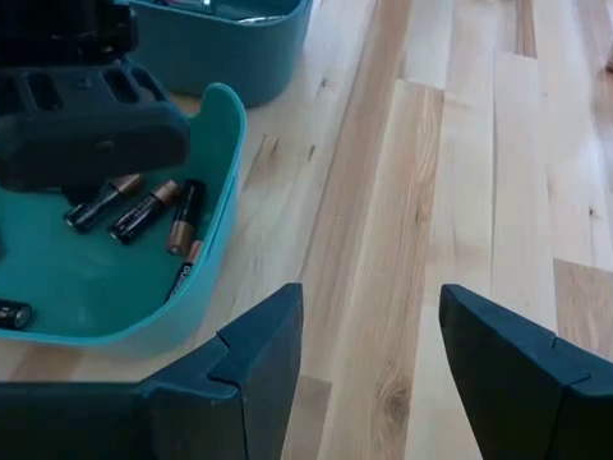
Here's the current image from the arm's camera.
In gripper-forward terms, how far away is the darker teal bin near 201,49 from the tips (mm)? 198 millimetres
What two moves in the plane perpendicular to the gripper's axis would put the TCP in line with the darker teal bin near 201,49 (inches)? 3.9 inches to the left; 3.1 inches up
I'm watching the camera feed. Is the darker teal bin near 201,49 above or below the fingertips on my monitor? above
